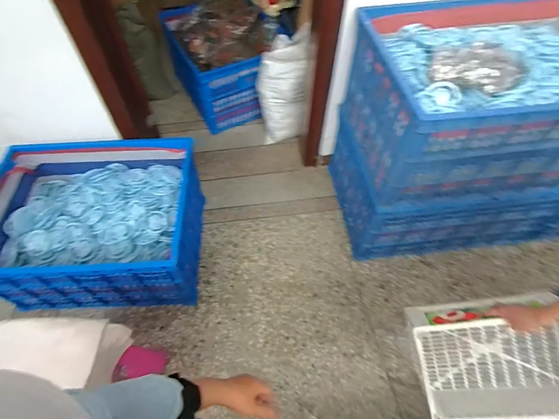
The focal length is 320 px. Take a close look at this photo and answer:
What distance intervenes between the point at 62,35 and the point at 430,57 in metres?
1.826

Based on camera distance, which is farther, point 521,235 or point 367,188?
point 521,235

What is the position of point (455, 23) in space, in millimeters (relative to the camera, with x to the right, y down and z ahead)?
(647, -693, 1263)

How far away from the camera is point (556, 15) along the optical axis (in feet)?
3.946

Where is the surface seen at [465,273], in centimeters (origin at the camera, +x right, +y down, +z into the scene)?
(80.0, 27.9, 148.0)

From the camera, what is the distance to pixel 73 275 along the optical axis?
1093 mm

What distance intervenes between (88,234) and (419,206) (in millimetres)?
1324

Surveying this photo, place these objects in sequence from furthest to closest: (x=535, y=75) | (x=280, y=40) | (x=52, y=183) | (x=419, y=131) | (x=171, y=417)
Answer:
(x=280, y=40) > (x=52, y=183) > (x=535, y=75) > (x=419, y=131) > (x=171, y=417)

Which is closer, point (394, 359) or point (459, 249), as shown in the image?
point (394, 359)

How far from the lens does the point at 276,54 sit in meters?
1.587

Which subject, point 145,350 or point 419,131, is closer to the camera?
point 419,131

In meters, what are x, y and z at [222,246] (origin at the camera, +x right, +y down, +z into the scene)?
(-0.279, 0.179, 1.557)

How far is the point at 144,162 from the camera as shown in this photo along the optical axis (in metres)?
1.438

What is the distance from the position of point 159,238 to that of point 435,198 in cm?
104.3

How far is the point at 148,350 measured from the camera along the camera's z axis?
1247mm

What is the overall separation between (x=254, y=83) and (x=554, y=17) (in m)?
1.273

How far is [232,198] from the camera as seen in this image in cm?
164.6

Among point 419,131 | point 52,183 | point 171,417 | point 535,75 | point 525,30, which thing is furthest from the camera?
point 52,183

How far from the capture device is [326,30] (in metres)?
1.253

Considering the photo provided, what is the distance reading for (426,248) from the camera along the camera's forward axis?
1.506m

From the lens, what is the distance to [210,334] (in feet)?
4.211

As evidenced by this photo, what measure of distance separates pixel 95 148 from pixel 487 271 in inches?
72.32

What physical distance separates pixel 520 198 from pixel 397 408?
0.867 meters
